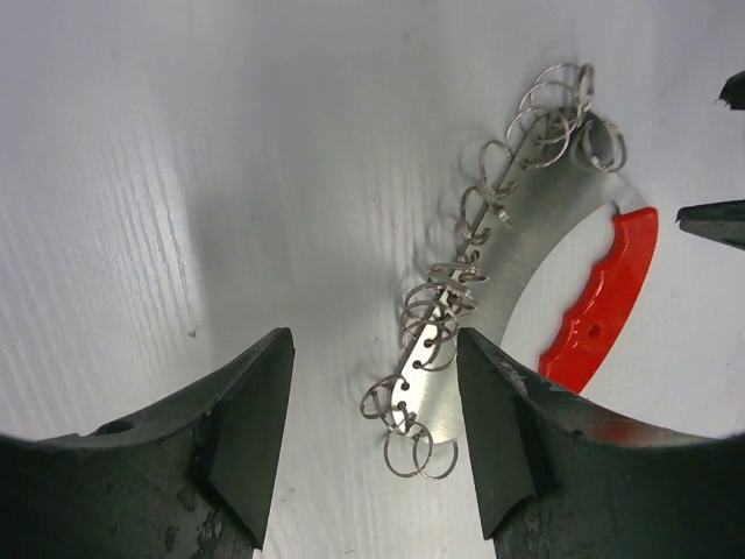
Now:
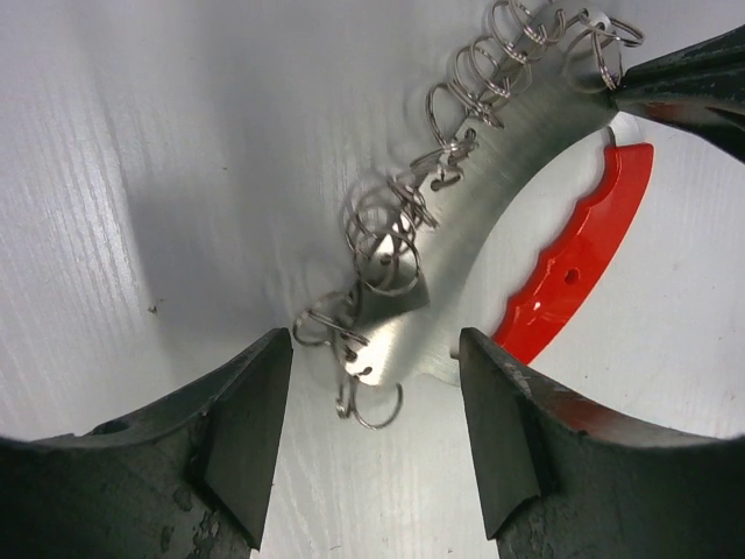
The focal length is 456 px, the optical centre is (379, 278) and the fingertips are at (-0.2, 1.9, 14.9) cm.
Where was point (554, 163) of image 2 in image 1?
[567, 235]
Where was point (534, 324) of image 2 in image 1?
[565, 377]
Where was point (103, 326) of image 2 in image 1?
[152, 347]
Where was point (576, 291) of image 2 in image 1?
[600, 344]
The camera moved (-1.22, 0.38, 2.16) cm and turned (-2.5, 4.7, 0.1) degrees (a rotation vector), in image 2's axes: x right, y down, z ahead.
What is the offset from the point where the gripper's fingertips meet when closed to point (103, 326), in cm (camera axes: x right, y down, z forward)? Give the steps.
Same point in image 1: (152, 347)
Lens distortion: small
With the camera's turn undone = (152, 347) rotated by (2.5, -4.7, -0.1) degrees = (105, 330)
Disparity in y = 330 − 326 = 4 px, too small to triangulate
Depth ≈ 13.2 cm
Right of the camera = (x − centre x) × depth / focal length = (103 − 379) × 13.2 / 456 = -8.0 cm
Down from the camera = (y − centre y) × depth / focal length = (326 − 278) × 13.2 / 456 = 1.4 cm
From the fingertips = (right, down, depth) − fingertips = (-8.0, 1.4, 13.2) − (-0.2, 1.9, 14.9) = (-7.8, -0.5, -1.7) cm
Between the fingers? no
